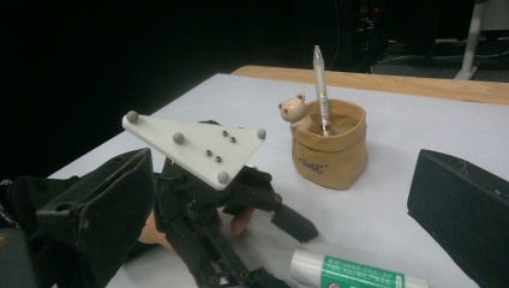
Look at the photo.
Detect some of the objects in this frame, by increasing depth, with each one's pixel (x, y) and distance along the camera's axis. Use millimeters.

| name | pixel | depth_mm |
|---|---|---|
| brown bear pen holder | [335, 161] | 263 |
| white pen | [318, 61] | 292 |

